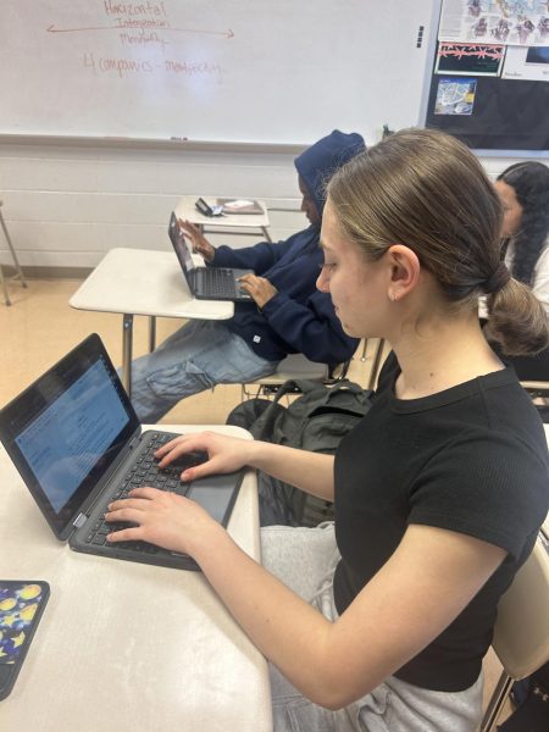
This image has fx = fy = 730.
The width across the student in blue hoodie works out to 0.54 m.
The object referred to as the open laptop at 205,275 is roughly 0.29 m long.
For the green backpack, the width is 0.34 m.
In the comparison between the green backpack and the laptop keyboard at 150,480, the closer to the camera is the laptop keyboard.
The image puts the open laptop at 205,275 at a depth of 2.06 m.
